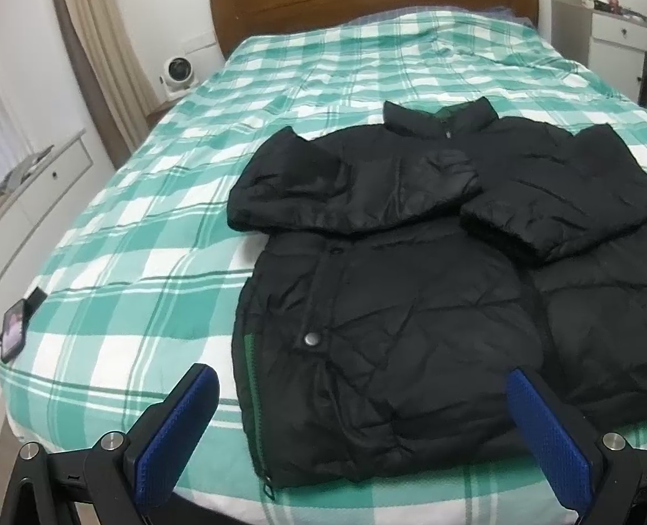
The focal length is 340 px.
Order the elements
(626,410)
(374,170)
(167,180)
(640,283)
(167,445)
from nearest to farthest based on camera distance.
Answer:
1. (167,445)
2. (626,410)
3. (640,283)
4. (374,170)
5. (167,180)

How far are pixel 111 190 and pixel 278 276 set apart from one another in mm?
731

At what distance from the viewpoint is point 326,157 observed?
20.27 inches

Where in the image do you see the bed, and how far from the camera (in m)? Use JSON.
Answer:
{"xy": [142, 247], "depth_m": 0.543}

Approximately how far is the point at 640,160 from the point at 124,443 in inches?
31.99

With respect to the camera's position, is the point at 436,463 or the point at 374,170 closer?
the point at 436,463

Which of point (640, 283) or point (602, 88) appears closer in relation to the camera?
point (640, 283)

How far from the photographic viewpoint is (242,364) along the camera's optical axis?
0.315 metres

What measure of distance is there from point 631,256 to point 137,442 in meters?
0.421

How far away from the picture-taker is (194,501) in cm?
27.3

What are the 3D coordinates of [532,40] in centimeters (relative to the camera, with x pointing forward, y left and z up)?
(114.3, -94.4, 106.8)

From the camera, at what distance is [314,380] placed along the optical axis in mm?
280

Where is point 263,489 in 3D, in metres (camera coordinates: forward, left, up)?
(0.265, 0.061, -0.209)

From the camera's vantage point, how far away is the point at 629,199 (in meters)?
0.315

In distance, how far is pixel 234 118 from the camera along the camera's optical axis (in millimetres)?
933

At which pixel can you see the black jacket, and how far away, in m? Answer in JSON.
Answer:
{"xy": [420, 291], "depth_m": 0.307}

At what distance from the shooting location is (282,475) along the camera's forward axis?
254mm

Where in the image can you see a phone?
(14,330)

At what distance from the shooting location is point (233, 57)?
1513 millimetres

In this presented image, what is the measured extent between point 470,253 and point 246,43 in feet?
5.769
